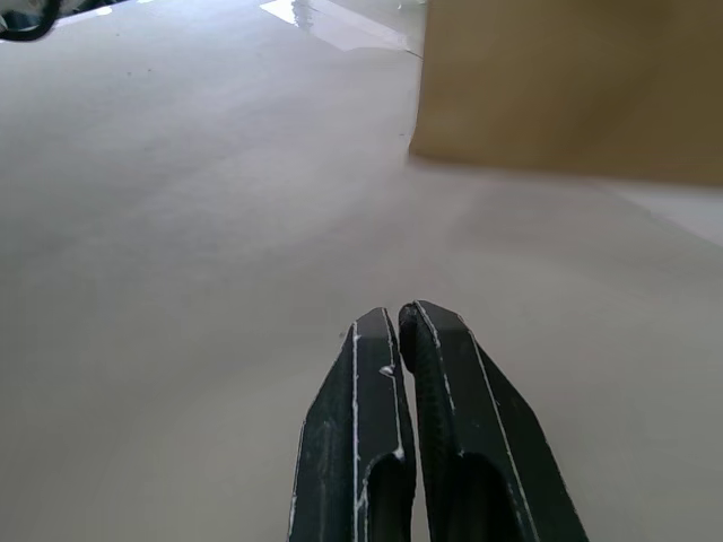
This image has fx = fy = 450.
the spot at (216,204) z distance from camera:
23.9 cm.
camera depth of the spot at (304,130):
28.3 cm.
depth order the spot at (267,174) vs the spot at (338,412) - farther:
The spot at (267,174).
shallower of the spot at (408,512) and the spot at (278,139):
The spot at (408,512).
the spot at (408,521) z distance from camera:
6.4 cm.
